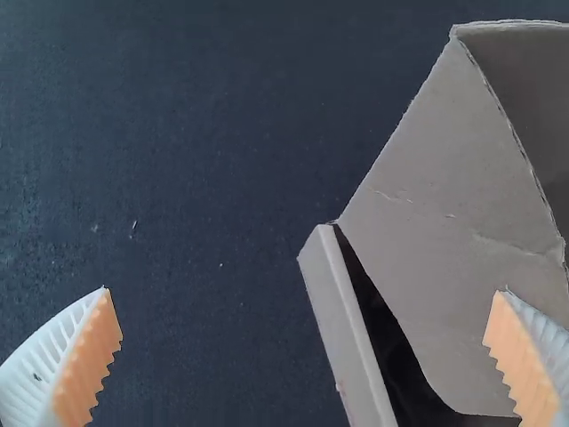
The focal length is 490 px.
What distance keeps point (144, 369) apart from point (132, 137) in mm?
143

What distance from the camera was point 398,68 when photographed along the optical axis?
1.087 ft

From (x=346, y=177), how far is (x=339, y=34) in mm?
113

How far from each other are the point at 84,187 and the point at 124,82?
0.078m

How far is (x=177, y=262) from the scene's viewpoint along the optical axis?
274mm

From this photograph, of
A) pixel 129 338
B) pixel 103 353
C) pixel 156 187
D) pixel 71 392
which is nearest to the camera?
pixel 71 392

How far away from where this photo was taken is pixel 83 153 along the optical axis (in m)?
0.283

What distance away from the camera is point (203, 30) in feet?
1.045

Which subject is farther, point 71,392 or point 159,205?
point 159,205

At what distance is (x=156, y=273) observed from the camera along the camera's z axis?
27.1 cm

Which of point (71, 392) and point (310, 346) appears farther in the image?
point (310, 346)

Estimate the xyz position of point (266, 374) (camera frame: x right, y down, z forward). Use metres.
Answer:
(-0.023, 0.086, 0.264)

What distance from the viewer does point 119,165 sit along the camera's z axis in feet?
0.933

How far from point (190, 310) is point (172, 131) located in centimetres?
11.2

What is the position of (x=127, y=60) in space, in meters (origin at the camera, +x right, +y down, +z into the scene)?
(-0.125, -0.113, 0.305)

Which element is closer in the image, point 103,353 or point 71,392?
point 71,392

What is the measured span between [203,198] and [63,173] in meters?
0.097

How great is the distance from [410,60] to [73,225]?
0.847ft

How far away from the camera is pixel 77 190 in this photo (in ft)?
0.907

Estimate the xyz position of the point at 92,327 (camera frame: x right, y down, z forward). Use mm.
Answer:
(-53, 26, 109)

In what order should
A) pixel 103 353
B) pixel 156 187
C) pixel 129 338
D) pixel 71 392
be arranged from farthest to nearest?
pixel 156 187 → pixel 129 338 → pixel 103 353 → pixel 71 392

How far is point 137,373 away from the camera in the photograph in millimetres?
254

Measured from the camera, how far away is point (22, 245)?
262mm
